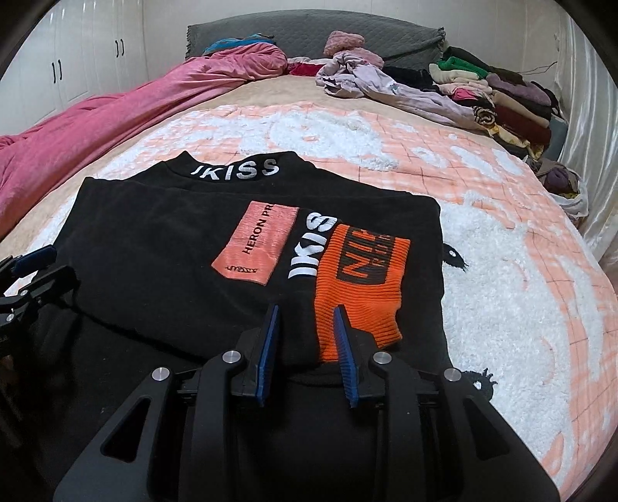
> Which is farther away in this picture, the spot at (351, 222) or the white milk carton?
can't see any white milk carton
> the depth at the orange ribbed cuff (meters)?
0.13
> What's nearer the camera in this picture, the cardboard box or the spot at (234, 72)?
cardboard box not visible
